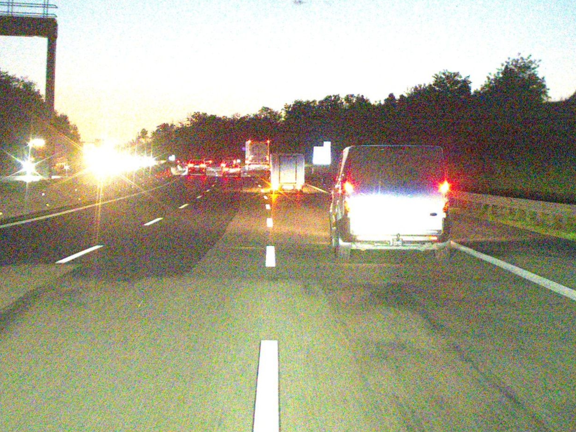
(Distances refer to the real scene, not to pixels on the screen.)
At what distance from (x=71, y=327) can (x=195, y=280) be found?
6.74m

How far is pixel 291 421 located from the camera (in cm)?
991

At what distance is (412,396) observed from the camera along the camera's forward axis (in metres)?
11.1

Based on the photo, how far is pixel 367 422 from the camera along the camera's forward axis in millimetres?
9976

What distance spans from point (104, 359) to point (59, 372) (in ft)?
2.95

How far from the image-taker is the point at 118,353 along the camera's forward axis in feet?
44.4

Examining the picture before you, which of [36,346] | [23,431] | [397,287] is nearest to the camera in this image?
[23,431]

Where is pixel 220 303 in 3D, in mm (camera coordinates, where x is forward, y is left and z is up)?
(18521, 783, -1012)

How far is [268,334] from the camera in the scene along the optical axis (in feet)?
49.9

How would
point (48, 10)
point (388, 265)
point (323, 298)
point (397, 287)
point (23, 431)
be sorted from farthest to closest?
1. point (48, 10)
2. point (388, 265)
3. point (397, 287)
4. point (323, 298)
5. point (23, 431)

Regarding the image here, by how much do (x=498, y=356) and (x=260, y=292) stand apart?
22.8 ft

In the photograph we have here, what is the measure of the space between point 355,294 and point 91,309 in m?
3.85

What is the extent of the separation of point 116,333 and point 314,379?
11.8 ft

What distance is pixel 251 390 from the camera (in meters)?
11.3

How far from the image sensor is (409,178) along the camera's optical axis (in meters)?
25.3

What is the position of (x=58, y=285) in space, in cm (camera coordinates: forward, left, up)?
(2088, 299, -91)

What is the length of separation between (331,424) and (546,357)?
4146 millimetres

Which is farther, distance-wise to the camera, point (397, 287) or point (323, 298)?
point (397, 287)

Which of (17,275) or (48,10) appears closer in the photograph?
(17,275)

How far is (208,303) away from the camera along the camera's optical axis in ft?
60.6

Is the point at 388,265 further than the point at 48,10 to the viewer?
No

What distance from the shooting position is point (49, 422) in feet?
32.1

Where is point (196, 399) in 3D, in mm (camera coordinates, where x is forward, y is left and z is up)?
(10778, 618, -1229)
